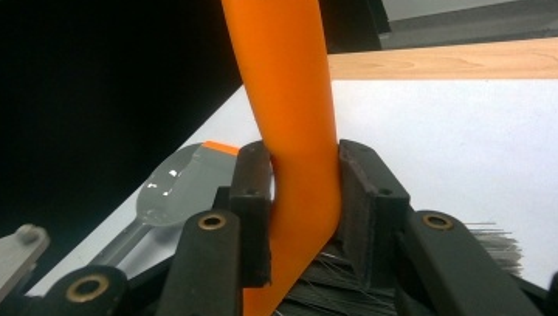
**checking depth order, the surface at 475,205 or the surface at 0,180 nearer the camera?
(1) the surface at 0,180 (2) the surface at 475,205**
2

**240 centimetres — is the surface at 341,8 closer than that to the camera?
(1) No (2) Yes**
2

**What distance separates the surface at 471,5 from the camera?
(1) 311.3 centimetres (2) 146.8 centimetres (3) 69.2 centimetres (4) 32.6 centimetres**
2

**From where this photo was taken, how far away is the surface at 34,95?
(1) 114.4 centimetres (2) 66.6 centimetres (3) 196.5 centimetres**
2

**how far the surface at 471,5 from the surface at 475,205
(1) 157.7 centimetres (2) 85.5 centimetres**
1

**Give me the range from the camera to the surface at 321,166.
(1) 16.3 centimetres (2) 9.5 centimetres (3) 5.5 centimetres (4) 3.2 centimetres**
2

